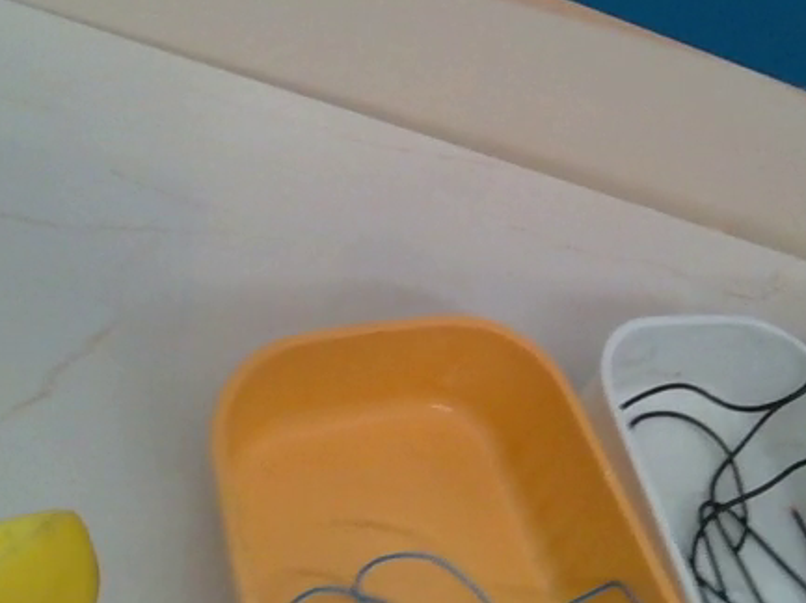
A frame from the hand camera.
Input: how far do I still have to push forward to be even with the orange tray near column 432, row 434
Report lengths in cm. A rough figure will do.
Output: 23 cm
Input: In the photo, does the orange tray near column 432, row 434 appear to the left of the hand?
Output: yes
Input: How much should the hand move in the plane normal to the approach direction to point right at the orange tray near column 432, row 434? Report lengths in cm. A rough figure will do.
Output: 1 cm to the left, then 16 cm down
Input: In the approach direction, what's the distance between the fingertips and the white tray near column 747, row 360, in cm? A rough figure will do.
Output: 30 cm
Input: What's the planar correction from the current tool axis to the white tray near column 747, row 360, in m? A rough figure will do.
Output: 0.18 m to the right, then 0.16 m down
